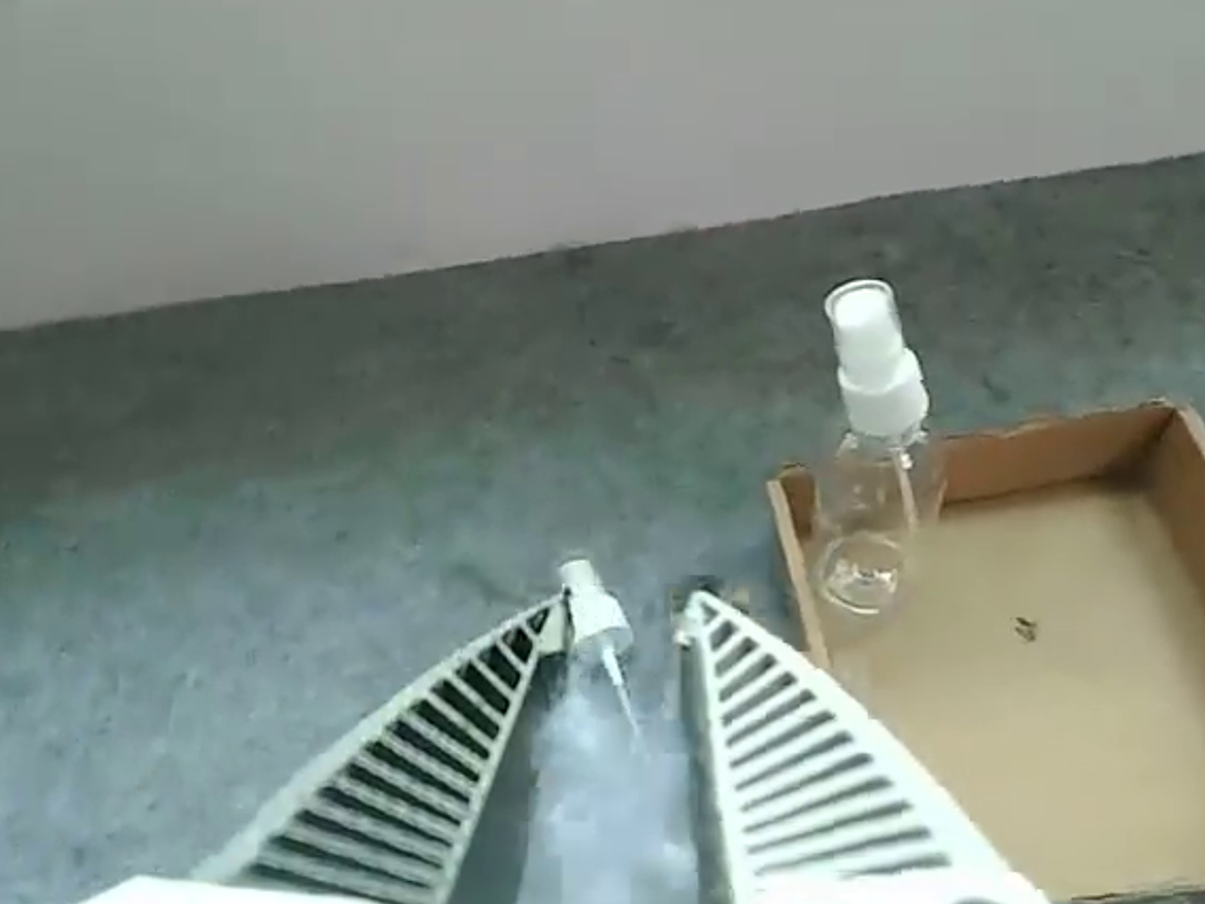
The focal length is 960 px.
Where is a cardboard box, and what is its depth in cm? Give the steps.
Position in the image: (1074, 661)
Endpoints: (1063, 419), (1063, 898)
Span in pixels = 898 - 419 = 479 px
Real span ≈ 16.4 cm
Distance = focal length × real span / span in pixels = 960 × 16.4 / 479 = 32.9 cm
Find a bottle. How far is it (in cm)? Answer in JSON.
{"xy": [881, 487], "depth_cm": 30.1}
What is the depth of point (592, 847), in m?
0.336
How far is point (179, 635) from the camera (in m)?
0.405
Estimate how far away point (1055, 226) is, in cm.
45.3
